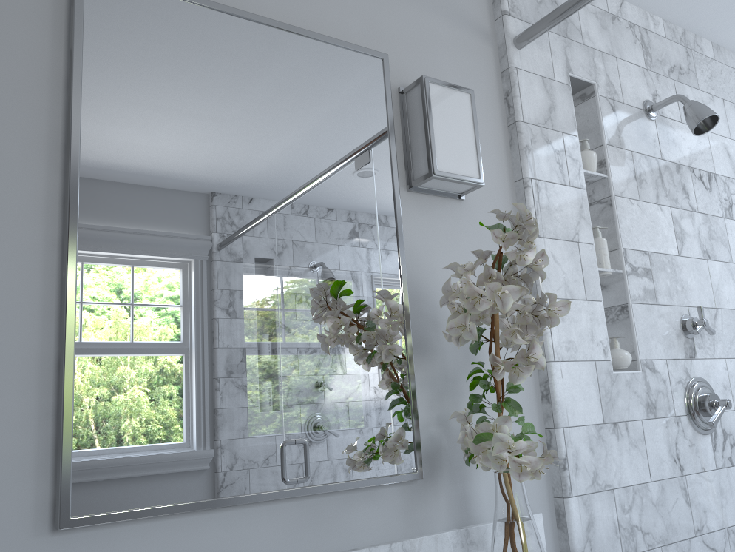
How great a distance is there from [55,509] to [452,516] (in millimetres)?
795

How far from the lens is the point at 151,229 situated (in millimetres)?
1160

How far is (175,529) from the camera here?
1099mm

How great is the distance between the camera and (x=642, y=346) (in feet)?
14.6

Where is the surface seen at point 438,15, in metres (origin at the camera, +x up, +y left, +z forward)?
(0.69, -0.19, 1.74)

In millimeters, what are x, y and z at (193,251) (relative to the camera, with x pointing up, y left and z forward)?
(44, 317, 1193)

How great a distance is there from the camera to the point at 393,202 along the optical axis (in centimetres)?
148

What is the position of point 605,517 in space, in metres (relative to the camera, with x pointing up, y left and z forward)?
(-1.46, -1.44, 3.96)

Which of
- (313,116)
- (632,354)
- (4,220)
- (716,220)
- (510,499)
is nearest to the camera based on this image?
(4,220)

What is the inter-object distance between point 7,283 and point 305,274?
524mm

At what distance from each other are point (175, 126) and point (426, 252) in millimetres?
627

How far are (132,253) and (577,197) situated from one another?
15.1 ft

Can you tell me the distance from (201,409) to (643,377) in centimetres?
387

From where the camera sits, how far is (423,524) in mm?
1370

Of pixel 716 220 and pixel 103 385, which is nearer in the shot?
pixel 103 385

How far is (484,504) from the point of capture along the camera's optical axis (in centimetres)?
147

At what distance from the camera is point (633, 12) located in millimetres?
5642

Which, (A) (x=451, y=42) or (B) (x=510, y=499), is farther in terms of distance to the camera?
(A) (x=451, y=42)

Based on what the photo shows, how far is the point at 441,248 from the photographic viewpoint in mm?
1567

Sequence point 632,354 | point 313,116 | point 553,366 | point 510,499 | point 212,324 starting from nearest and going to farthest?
point 212,324 < point 510,499 < point 313,116 < point 553,366 < point 632,354

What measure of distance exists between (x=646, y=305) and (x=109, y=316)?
4.25 metres

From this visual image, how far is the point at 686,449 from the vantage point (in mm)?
4011

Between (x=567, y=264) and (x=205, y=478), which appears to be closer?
(x=205, y=478)
